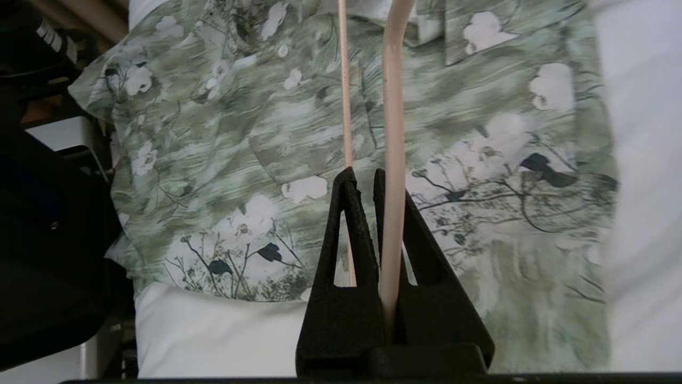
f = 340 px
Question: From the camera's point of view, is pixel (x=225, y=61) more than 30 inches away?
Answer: no

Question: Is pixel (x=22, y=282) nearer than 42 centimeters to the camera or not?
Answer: yes

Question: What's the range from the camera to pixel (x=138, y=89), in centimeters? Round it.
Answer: That's 43 centimeters.

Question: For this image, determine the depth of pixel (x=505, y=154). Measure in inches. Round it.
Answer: Roughly 9 inches from the viewpoint.

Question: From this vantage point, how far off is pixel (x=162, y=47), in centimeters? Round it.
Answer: Roughly 46 centimeters.

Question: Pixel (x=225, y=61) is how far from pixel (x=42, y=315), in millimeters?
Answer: ~329 millimeters

